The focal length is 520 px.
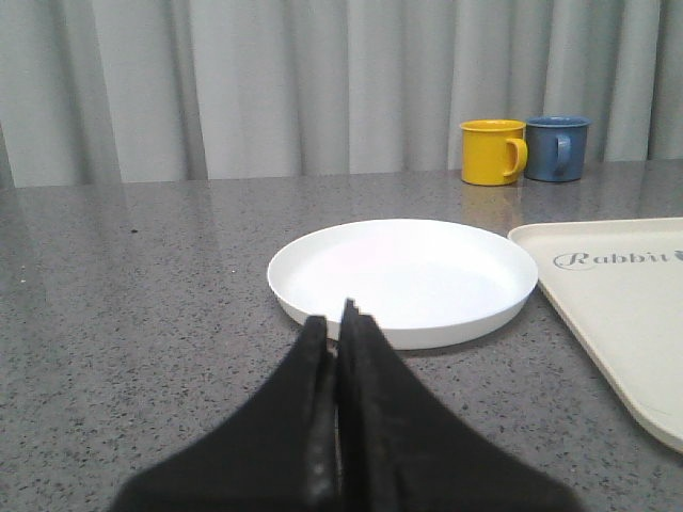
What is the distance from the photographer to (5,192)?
28.79 inches

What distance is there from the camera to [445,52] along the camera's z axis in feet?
2.220

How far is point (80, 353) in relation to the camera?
31.6cm

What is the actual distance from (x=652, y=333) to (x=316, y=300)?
20.3cm

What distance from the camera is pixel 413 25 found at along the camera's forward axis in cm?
66.4

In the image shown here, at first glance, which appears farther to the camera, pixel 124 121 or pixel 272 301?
pixel 124 121

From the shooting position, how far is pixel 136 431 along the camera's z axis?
24.7 cm

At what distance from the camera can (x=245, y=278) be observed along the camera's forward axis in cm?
41.0

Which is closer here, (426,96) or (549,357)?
(549,357)

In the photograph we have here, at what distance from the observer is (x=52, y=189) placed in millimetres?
737

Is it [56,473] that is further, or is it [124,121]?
[124,121]

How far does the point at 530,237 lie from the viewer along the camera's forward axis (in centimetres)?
44.2

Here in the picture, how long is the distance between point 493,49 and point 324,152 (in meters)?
0.252

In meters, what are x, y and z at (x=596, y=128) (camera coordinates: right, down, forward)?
(0.338, -0.138, 0.703)

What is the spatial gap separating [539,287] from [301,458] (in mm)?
324

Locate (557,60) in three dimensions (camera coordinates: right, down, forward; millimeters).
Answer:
(271, -217, 664)

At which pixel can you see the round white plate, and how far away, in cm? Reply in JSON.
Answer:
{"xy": [402, 281], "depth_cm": 38.9}

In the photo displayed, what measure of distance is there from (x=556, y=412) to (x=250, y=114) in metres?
0.555
